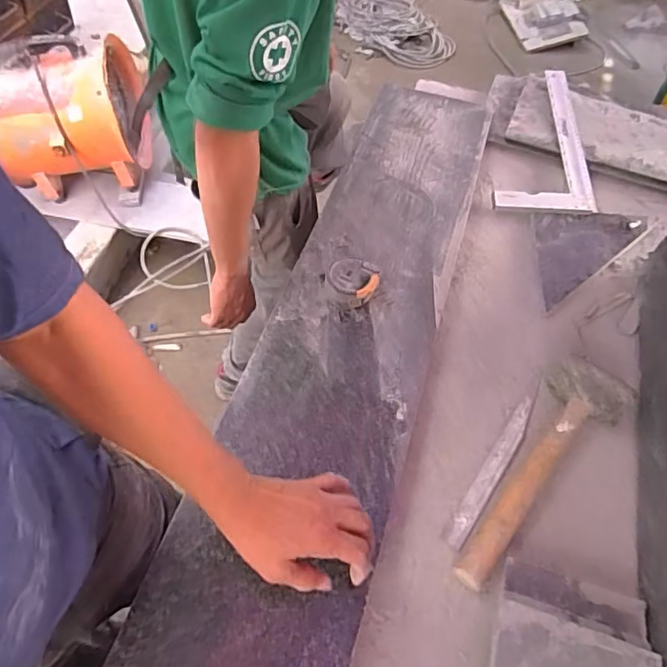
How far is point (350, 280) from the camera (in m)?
0.740
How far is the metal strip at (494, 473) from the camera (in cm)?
68.0
